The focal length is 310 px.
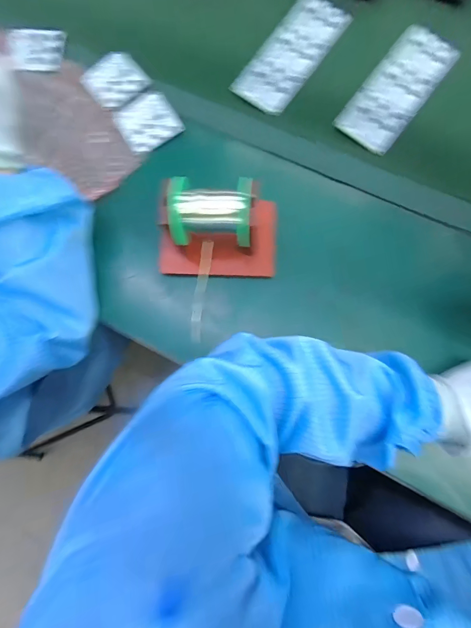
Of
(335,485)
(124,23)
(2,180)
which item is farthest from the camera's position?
(124,23)

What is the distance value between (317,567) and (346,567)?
0.04 meters

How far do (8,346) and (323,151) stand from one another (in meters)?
0.45

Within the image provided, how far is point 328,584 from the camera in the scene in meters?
0.22

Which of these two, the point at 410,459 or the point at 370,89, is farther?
the point at 370,89

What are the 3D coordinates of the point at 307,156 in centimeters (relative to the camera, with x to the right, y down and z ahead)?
(10.1, -21.9, 43.0)

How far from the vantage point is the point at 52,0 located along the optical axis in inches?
28.81

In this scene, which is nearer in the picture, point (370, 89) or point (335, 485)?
point (370, 89)

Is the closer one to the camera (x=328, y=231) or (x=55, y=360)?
(x=55, y=360)

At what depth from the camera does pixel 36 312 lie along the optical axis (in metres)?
0.32

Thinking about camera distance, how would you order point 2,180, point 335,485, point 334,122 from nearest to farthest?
point 2,180 < point 334,122 < point 335,485

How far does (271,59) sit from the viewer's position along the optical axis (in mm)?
454

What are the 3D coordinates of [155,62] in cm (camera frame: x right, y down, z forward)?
(-22.2, -69.6, 85.4)

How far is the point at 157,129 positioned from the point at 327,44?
0.29m

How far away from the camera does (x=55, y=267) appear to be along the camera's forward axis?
1.108 feet

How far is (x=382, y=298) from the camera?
16.45 inches

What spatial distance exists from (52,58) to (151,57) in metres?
0.50

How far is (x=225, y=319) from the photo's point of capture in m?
0.39

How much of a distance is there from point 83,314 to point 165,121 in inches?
11.23

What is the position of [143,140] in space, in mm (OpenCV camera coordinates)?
(-126, -237, 423)

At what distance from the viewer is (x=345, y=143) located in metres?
0.42

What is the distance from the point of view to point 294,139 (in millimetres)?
432

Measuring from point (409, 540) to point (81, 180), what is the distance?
74.1 cm
